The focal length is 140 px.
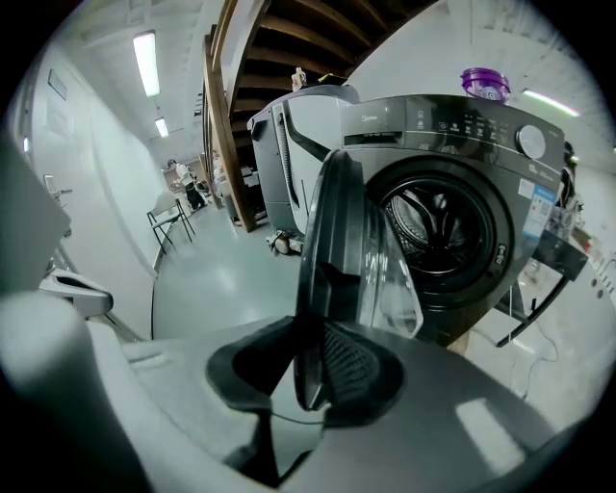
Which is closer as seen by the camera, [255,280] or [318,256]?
[318,256]

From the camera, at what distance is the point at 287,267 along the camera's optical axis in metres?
1.092

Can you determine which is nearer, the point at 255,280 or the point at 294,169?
the point at 294,169

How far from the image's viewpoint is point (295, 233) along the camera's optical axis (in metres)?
0.973

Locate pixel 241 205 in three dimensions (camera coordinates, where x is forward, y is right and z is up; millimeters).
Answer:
(1493, -736, 460)

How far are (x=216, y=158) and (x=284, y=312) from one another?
1919mm

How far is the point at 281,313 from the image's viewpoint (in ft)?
2.574

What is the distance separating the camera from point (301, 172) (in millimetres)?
705

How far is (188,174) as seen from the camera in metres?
2.876

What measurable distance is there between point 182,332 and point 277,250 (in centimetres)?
97.0

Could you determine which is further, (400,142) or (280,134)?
(280,134)

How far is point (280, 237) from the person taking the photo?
1167mm

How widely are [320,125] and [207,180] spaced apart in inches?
123.15

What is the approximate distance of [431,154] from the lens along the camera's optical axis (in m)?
0.230

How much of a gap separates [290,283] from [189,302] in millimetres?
834

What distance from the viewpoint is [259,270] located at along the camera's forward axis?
1.110 meters

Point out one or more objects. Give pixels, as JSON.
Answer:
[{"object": "washer", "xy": [462, 144]}, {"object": "drum", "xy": [438, 226]}, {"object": "door", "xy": [334, 226]}]

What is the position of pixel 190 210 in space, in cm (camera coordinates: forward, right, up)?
(316.1, -309.4, 97.1)
